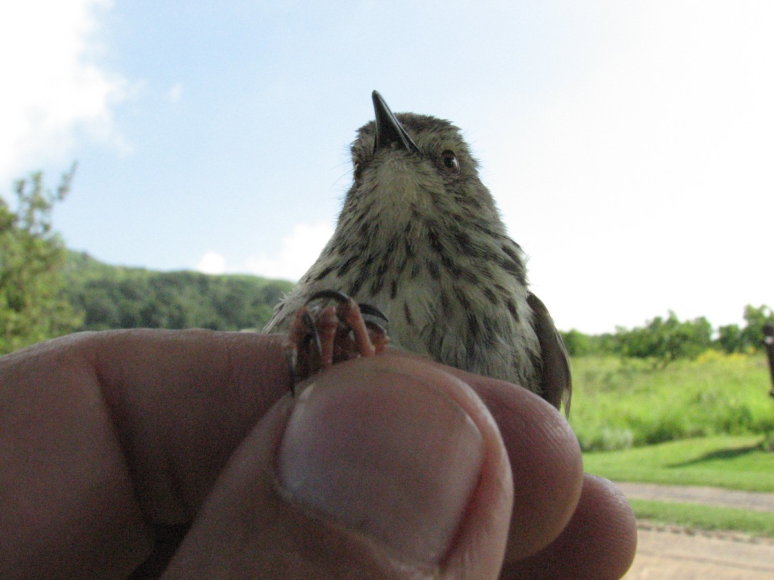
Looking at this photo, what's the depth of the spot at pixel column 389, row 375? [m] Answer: 0.058 m
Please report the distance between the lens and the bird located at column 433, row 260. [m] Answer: 0.089 m
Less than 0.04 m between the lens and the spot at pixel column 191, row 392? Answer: nope
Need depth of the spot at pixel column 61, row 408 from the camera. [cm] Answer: 6.8 cm
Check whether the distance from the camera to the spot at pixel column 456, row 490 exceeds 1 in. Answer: yep
